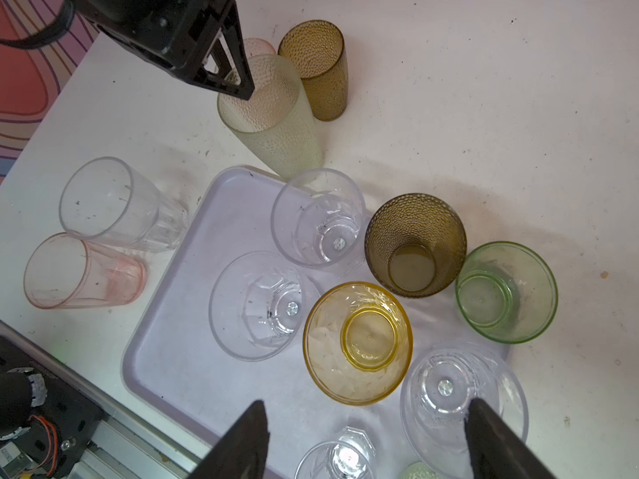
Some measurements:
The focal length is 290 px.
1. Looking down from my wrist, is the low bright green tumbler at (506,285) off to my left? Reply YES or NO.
NO.
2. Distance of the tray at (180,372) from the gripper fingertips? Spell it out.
Thirty-two centimetres.
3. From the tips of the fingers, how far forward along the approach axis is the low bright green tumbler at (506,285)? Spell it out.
Eighteen centimetres.
